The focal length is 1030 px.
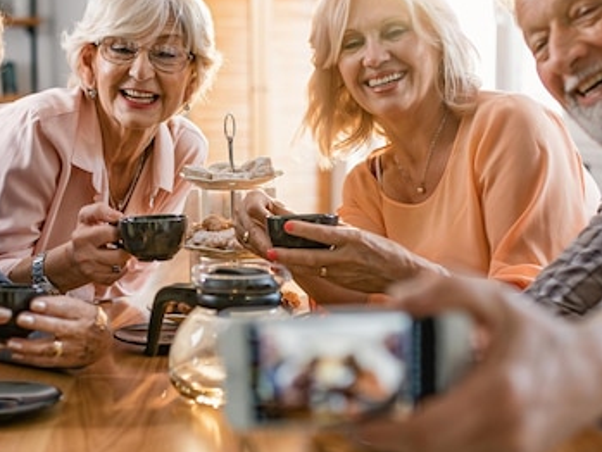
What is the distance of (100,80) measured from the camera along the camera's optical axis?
2.62m

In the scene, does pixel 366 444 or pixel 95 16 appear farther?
pixel 95 16

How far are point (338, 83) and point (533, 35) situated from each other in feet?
3.44

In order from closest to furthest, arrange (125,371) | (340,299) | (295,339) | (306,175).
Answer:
(295,339)
(125,371)
(340,299)
(306,175)

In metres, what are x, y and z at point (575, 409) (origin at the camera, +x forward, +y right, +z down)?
(0.75, 0.20, 0.13)

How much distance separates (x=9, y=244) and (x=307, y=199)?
13.2 feet

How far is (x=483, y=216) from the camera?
224 cm

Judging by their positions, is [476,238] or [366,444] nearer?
[366,444]

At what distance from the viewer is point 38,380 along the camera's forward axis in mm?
1476

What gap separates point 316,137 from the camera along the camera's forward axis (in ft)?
8.70

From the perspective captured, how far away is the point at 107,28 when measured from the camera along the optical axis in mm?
2577

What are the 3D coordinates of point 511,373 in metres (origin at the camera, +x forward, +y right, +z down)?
(0.71, 0.14, 0.10)

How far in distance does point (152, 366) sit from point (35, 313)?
26 cm

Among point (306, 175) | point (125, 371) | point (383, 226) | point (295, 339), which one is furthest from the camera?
point (306, 175)

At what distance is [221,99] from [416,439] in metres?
5.56

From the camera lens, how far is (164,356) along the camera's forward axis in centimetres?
163

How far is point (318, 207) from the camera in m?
6.37

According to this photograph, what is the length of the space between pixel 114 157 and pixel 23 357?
4.41 ft

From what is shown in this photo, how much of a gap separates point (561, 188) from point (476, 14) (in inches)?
131

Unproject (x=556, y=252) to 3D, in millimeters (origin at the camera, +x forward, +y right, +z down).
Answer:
(2077, 506, 53)

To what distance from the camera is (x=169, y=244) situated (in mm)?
1681

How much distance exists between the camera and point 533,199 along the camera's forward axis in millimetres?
2110

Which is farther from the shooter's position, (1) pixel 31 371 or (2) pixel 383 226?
(2) pixel 383 226
